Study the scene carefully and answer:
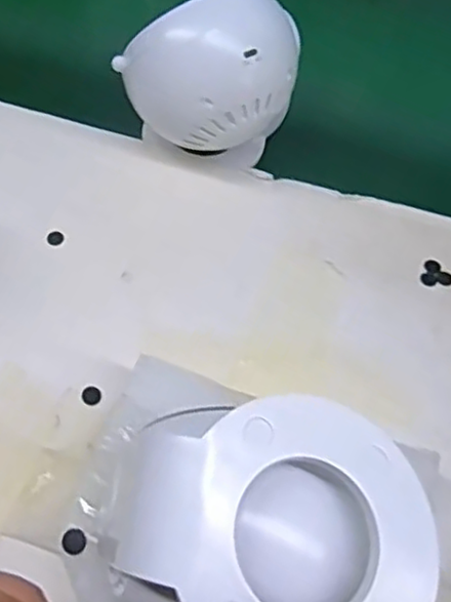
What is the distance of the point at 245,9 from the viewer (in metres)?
0.373

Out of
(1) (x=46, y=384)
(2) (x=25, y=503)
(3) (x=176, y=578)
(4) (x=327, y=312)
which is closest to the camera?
(3) (x=176, y=578)

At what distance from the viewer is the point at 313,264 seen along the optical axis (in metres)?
0.426

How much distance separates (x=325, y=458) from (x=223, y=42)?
0.241 m

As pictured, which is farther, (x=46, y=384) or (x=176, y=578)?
(x=46, y=384)

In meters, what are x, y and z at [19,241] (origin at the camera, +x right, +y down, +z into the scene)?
(-0.130, -0.038, 0.417)

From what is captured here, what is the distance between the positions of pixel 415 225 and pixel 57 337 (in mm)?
235

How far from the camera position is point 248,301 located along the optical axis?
1.331 ft

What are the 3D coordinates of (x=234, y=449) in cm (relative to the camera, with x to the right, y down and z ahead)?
(0.2, 4.6, 22.6)

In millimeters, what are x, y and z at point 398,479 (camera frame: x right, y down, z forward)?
(55, 57, 241)

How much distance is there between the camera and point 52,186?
1.432 ft

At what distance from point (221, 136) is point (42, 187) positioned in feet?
0.408

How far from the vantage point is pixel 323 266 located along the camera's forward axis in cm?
42.7

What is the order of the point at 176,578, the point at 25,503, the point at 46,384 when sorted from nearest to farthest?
the point at 176,578, the point at 25,503, the point at 46,384

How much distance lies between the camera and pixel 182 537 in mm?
222

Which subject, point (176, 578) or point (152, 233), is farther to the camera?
point (152, 233)

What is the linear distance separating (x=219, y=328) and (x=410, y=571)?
0.185 metres

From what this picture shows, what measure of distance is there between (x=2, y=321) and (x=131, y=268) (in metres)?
0.083

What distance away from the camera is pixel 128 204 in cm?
43.7

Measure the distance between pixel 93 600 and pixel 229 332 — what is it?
0.517ft

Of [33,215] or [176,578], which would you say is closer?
[176,578]

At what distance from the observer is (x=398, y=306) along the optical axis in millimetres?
422

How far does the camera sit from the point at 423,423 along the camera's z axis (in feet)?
1.266
